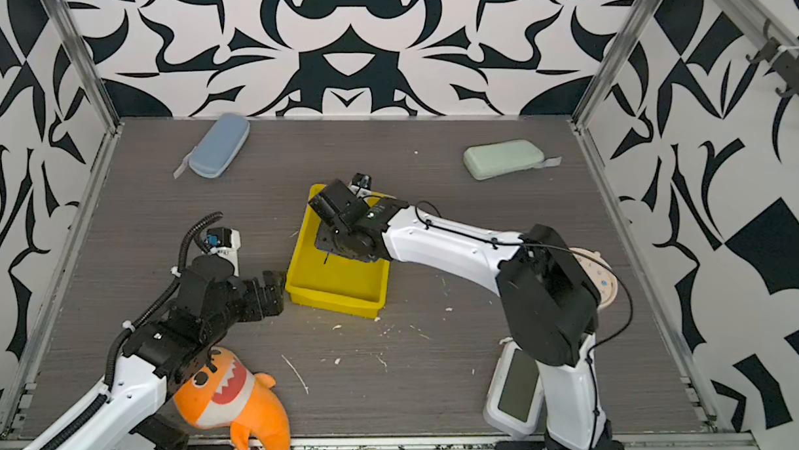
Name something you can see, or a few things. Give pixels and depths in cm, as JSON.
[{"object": "blue zipper case", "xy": [213, 153], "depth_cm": 113.9}]
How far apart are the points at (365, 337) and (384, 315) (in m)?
0.055
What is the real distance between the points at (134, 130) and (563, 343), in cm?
105.5
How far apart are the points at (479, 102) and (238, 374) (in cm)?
86.2
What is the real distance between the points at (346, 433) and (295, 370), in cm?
12.9
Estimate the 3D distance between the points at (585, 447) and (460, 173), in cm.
62.0
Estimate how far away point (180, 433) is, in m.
0.678
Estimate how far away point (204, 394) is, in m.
0.744
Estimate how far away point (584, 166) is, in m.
1.167
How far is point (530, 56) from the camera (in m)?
1.150
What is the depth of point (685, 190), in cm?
92.7
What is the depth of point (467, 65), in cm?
117.0
